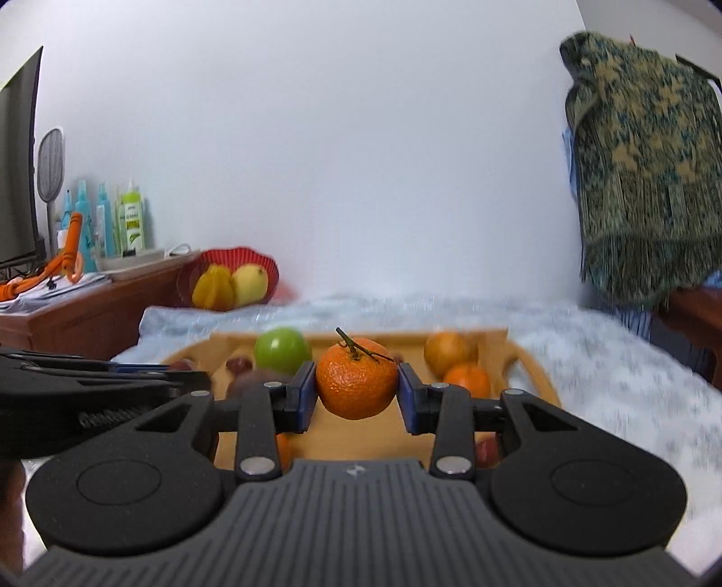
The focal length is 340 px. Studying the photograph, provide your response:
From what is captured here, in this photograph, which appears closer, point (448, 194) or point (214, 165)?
point (448, 194)

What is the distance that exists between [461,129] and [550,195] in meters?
0.26

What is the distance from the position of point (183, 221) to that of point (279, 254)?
301 millimetres

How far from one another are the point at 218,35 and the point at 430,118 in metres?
0.64

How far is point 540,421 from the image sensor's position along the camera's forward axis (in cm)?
7.5

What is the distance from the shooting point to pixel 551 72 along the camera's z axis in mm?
596

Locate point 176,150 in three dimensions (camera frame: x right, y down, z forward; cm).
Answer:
(-50.1, -37.9, 77.4)

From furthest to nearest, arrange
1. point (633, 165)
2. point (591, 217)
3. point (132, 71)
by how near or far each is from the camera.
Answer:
point (132, 71), point (591, 217), point (633, 165)

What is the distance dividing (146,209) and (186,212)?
156mm

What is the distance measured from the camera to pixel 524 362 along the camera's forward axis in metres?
0.28

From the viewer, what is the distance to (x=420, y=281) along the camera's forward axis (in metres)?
0.76

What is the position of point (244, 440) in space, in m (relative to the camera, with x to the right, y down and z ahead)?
(-0.025, 0.033, 0.065)

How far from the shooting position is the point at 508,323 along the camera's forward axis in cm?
49.2

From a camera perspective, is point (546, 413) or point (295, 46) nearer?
point (546, 413)

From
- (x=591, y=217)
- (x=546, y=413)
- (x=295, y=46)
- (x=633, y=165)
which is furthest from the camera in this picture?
(x=295, y=46)

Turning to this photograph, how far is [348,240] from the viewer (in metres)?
0.77

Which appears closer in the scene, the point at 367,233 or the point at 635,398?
the point at 635,398

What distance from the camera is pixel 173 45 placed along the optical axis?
0.70m

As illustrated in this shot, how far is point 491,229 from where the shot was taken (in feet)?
2.34

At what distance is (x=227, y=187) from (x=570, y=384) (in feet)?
2.68

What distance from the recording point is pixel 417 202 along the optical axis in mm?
725

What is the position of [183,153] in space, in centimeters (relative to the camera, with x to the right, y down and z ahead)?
(-47.4, -36.6, 77.2)

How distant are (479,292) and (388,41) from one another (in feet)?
2.11
